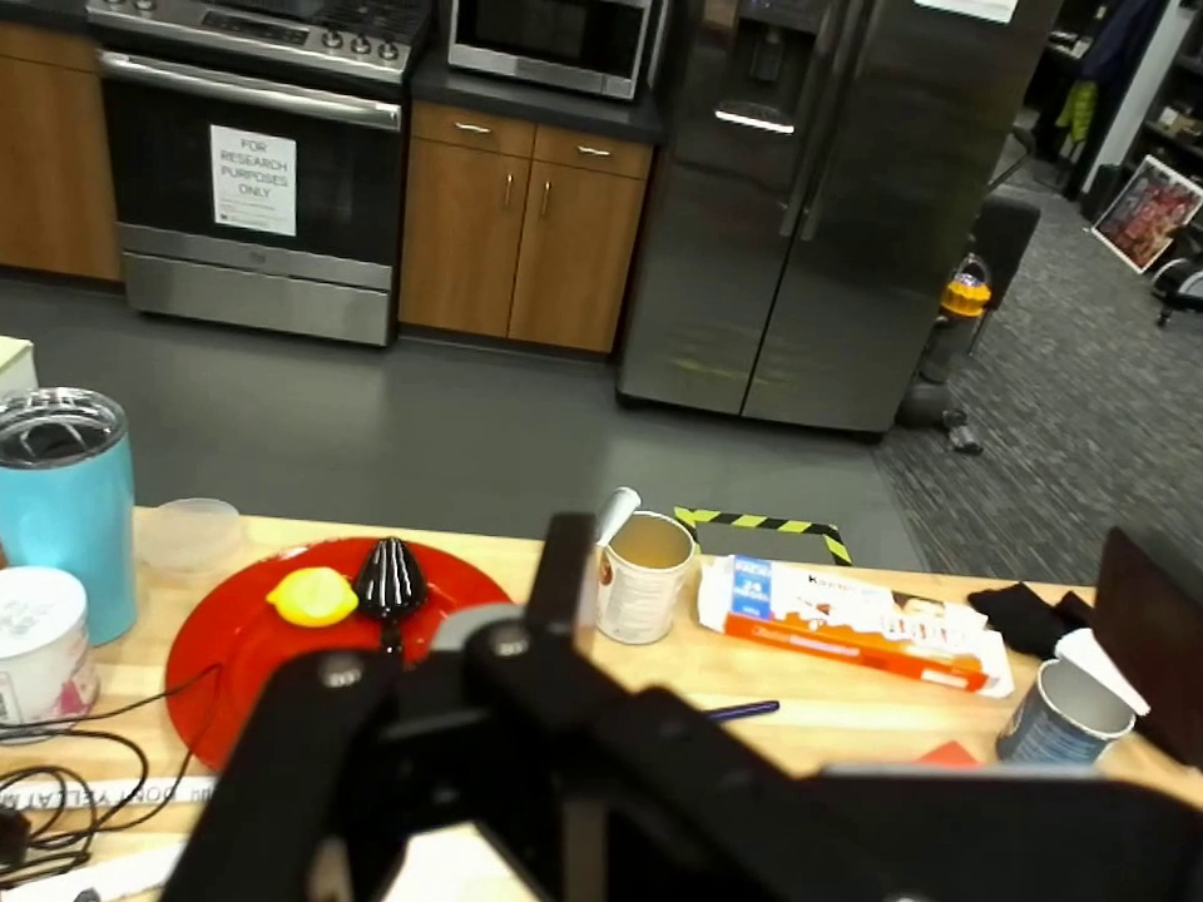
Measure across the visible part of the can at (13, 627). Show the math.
Physical size ~ 10.2 cm
Edges: (0, 571), (37, 722)
Size in pixels = sqrt((37 - 0)**2 + (722 - 571)**2) = 155 px
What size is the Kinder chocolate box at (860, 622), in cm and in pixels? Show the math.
Physical size ~ 29.2 cm
Edges: (699, 585), (1007, 657)
Size in pixels = sqrt((1007 - 699)**2 + (657 - 585)**2) = 316 px
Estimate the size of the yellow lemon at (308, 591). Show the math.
Physical size ~ 5.3 cm
Edges: (292, 572), (335, 622)
Size in pixels = sqrt((335 - 292)**2 + (622 - 572)**2) = 66 px
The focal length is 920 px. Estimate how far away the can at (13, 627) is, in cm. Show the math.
Distance from the camera = focal length * physical size / size in pixels = 920 * 10.2 / 155 = 60.5 cm
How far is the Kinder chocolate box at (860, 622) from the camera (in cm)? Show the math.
Distance from the camera = focal length * physical size / size in pixels = 920 * 29.2 / 316 = 85.0 cm
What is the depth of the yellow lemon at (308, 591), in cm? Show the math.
Distance from the camera = focal length * physical size / size in pixels = 920 * 5.3 / 66 = 73.9 cm
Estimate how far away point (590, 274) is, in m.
2.999
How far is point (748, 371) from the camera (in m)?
3.038
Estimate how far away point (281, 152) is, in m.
2.649
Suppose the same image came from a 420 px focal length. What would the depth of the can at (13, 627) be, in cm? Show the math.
Distance from the camera = focal length * physical size / size in pixels = 420 * 10.2 / 155 = 27.6 cm
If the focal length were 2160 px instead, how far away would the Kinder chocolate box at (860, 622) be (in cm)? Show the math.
Distance from the camera = focal length * physical size / size in pixels = 2160 * 29.2 / 316 = 199.6 cm
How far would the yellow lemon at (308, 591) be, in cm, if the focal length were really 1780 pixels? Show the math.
Distance from the camera = focal length * physical size / size in pixels = 1780 * 5.3 / 66 = 142.9 cm
